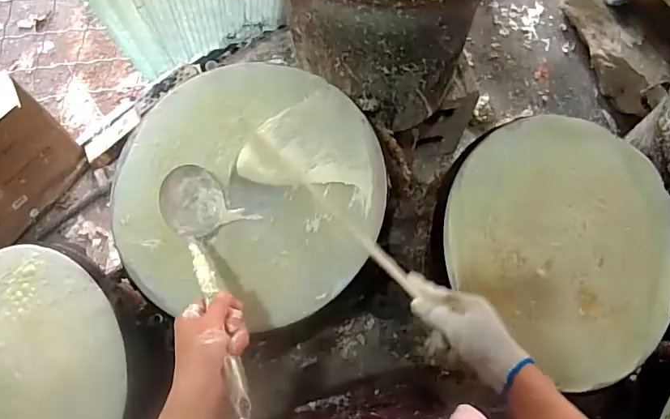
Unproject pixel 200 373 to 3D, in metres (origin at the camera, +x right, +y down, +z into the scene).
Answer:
(-0.125, 0.153, 0.438)

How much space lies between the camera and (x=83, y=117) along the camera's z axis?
1.646 metres

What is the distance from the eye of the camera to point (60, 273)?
0.650 m

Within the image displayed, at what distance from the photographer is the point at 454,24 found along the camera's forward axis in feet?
2.690

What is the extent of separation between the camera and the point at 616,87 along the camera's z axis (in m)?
1.513

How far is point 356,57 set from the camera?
0.847 m

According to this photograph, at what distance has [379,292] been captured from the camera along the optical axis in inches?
37.80

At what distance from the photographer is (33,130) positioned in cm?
137.5

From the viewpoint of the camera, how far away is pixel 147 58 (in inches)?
52.79

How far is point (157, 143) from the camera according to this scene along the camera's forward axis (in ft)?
2.246
